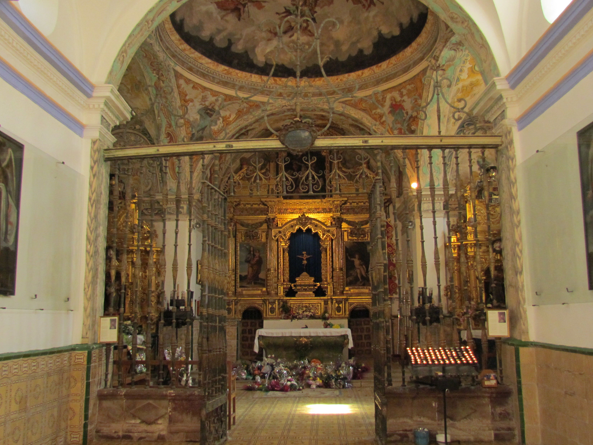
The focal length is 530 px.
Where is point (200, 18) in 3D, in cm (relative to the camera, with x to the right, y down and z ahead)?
(-223, -472, 1229)

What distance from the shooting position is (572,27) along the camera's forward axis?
5013 millimetres

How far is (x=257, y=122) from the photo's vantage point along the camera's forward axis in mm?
13971

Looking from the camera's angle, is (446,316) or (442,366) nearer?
(442,366)

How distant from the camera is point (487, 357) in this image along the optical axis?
23.1ft

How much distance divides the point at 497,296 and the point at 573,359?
235 inches

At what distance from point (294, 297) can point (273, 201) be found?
10.1 feet

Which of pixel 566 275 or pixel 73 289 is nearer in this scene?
pixel 566 275

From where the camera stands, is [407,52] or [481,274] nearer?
[481,274]

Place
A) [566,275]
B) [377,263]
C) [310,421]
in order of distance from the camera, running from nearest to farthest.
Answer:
1. [566,275]
2. [377,263]
3. [310,421]

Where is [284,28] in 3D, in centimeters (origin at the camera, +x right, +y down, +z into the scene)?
(-30, -479, 1310)

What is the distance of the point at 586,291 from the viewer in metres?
4.87

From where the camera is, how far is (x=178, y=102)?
42.1 feet

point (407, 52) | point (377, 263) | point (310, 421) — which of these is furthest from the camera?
point (407, 52)

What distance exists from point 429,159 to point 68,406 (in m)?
5.43

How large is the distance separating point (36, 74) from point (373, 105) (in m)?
9.45

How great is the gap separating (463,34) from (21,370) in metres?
6.70

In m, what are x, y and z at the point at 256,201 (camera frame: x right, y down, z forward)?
(-1.26, -0.66, 16.84)

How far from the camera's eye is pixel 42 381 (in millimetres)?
5535

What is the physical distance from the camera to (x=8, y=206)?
506 cm

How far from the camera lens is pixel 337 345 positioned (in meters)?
12.7

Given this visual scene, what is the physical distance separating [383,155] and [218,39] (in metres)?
5.13

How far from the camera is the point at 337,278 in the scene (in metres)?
16.1
